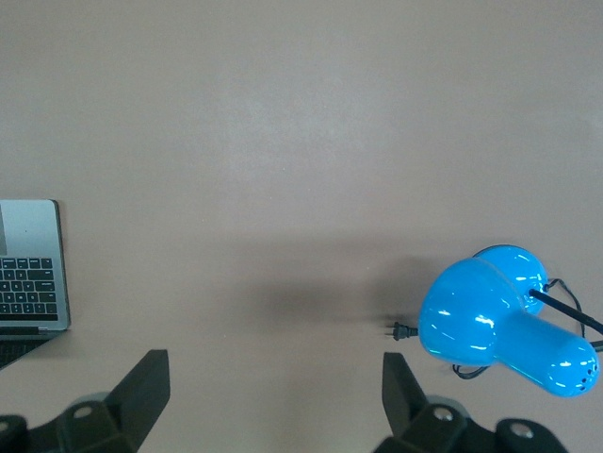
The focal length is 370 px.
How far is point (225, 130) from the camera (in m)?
0.547
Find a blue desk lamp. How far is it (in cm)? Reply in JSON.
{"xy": [508, 330], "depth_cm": 33.0}
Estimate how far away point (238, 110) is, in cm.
54.3
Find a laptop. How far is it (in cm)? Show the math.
Pixel: (34, 268)
Opposite edges: (34, 200), (34, 347)
Span in pixels = 347 - 200 = 147 px
Actual span ≈ 22.5 cm
Depth = focal length · actual span / span in pixels = 370 · 22.5 / 147 = 56.6 cm
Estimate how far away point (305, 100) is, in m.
0.540
